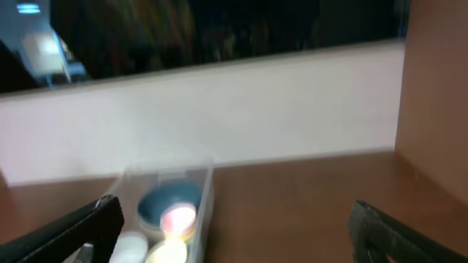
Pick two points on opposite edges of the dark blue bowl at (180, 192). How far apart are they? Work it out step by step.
Real span ~ 16.6 cm
Opposite edges: (140, 216), (198, 187)
Span in the image = sqrt((198 - 140)**2 + (216 - 187)**2) = 65 px
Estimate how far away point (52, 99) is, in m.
0.895
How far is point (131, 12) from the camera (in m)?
0.778
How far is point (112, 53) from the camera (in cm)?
82.9
